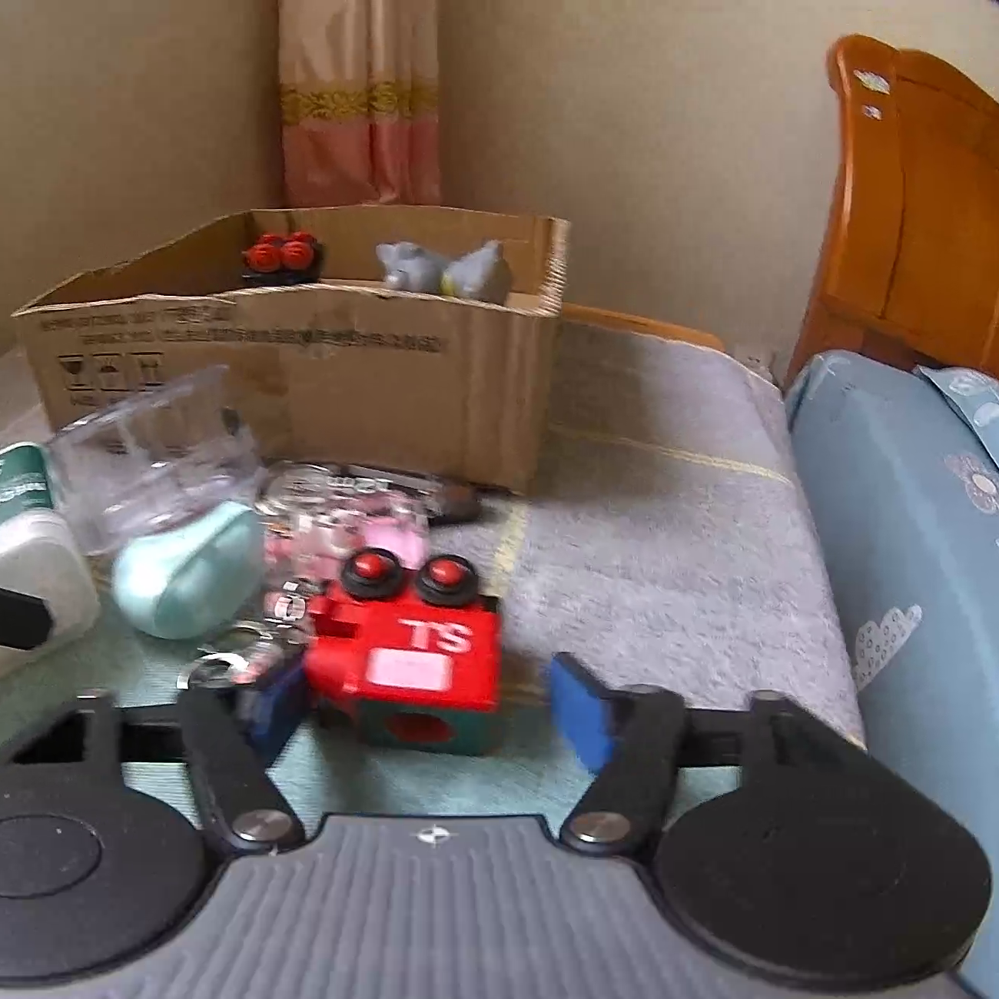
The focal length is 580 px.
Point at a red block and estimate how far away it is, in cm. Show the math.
Pixel: (415, 654)
Edge pixels: (312, 641), (499, 657)
Size in the image = √((499 − 312)² + (657 − 641)²) = 188 px
True size ≈ 4.3 cm
Depth = focal length × true size ÷ size in the image = 580 × 4.3 ÷ 188 = 13.3 cm
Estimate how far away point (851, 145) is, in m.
0.567
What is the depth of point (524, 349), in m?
0.183
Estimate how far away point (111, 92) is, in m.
0.408
